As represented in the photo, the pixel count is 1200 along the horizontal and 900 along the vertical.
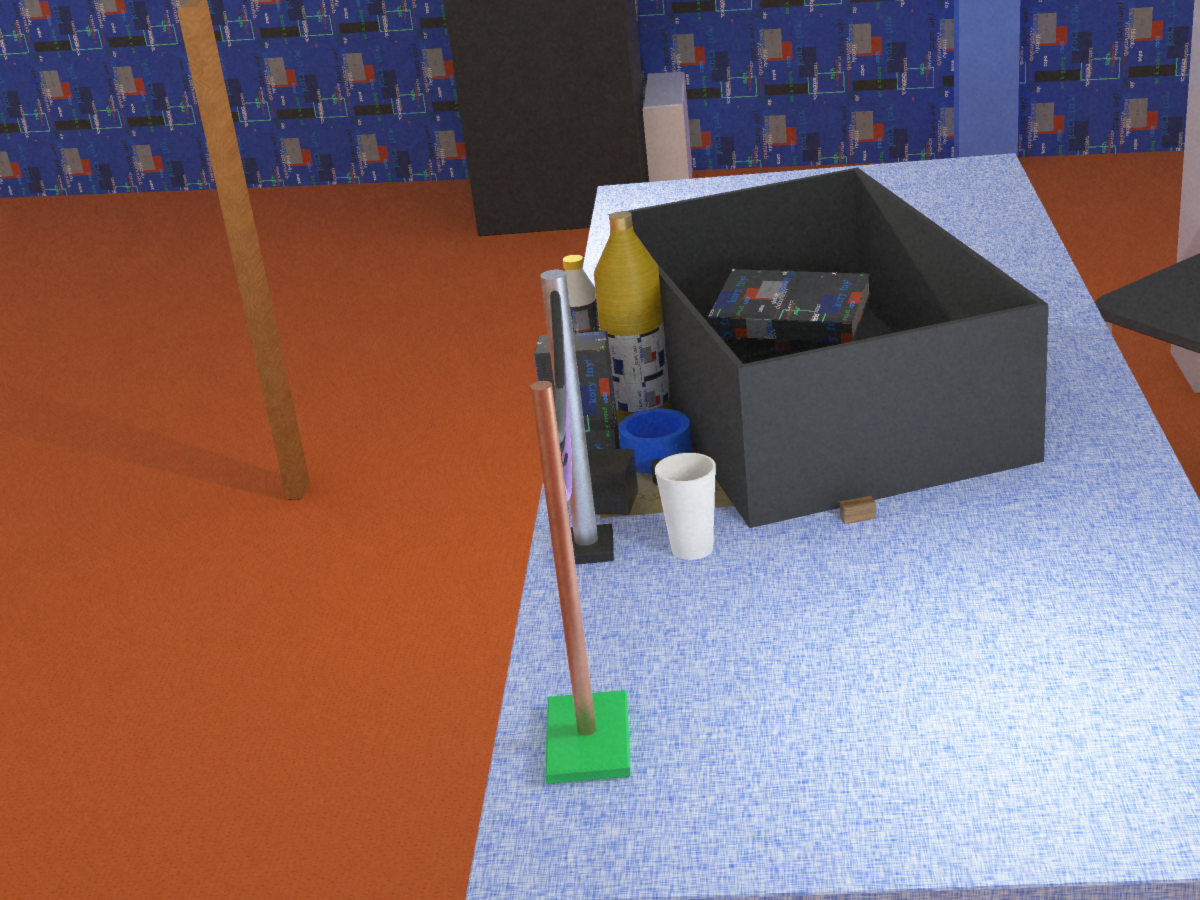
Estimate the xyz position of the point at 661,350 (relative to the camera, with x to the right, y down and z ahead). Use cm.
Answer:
(8.4, -13.6, 221.6)

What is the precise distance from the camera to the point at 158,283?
4.94 meters

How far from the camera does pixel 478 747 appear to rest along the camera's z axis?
2.77 metres

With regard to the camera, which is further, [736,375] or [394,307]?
[394,307]

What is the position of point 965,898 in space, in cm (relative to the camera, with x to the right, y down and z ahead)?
(32.5, 39.8, 143.6)

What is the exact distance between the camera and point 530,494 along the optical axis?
3532 mm

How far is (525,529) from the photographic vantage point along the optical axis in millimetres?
3401

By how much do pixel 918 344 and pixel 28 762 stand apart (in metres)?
1.80

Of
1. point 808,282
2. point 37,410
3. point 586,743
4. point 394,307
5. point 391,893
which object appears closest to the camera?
point 586,743

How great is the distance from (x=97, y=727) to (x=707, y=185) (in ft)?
5.03

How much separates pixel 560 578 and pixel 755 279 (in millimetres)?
906

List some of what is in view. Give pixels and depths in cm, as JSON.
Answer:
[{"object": "block", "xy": [857, 510], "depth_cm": 198.8}, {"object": "cube", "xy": [613, 480], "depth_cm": 204.8}]

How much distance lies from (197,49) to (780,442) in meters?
1.73

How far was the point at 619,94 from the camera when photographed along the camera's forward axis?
15.656 feet

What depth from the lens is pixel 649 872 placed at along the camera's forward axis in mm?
1489

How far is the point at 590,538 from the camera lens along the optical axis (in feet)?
6.50

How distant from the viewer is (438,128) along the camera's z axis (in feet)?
17.91

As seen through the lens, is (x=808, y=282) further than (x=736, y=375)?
Yes
